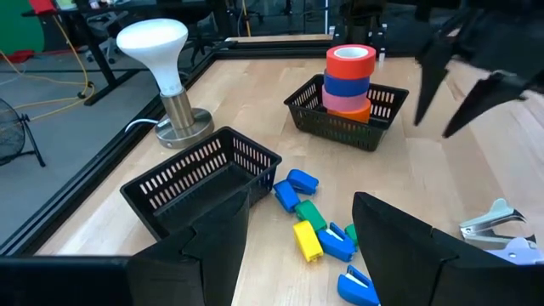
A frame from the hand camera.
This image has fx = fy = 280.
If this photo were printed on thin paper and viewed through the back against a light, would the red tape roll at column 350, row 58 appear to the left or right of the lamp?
left

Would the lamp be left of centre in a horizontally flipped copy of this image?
no

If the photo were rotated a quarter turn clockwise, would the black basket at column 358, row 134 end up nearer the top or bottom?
bottom

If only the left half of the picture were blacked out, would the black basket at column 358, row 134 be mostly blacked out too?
no

